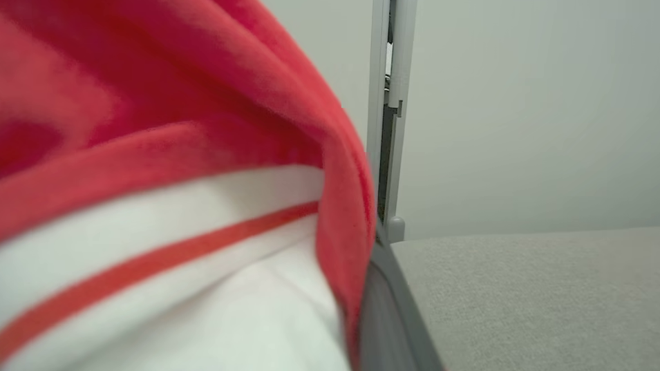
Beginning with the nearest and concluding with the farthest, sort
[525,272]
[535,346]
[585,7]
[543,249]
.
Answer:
[535,346], [525,272], [543,249], [585,7]

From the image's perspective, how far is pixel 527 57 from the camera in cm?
63.9

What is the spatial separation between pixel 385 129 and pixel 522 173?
33.9cm

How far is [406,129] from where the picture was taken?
677 millimetres

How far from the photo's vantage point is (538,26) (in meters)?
0.62

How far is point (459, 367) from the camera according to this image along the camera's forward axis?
28.2cm

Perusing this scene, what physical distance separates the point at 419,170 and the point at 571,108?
0.35 m

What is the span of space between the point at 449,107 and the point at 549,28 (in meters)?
0.24

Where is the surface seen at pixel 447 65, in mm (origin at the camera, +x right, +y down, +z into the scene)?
(222, -227, 632)

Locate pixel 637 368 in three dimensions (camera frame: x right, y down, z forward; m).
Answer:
(0.253, 0.151, 0.263)

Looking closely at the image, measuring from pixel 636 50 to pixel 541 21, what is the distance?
0.783 feet

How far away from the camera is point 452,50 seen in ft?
2.04

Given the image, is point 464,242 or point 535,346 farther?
point 464,242

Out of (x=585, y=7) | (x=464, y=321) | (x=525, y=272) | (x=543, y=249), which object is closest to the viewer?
(x=464, y=321)

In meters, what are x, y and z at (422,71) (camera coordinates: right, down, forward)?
(0.174, -0.216, 0.631)

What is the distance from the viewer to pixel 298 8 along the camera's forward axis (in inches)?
22.30

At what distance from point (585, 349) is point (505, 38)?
0.55 metres

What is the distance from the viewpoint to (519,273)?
0.38 m

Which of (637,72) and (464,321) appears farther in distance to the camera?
(637,72)

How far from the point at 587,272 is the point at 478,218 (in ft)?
1.36

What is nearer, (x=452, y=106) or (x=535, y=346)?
(x=535, y=346)

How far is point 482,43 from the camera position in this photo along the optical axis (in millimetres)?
621

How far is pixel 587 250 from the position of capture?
1.379 feet
